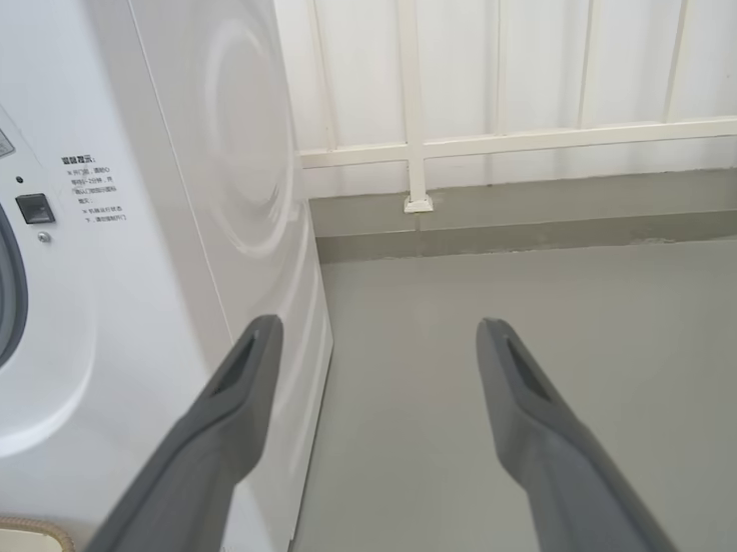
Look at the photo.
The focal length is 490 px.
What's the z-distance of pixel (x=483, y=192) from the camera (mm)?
1134

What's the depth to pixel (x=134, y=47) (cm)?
28.6

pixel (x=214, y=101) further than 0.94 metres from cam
No

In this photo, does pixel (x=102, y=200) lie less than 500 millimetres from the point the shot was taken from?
Yes

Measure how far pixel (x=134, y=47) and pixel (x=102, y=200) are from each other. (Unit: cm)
9.6

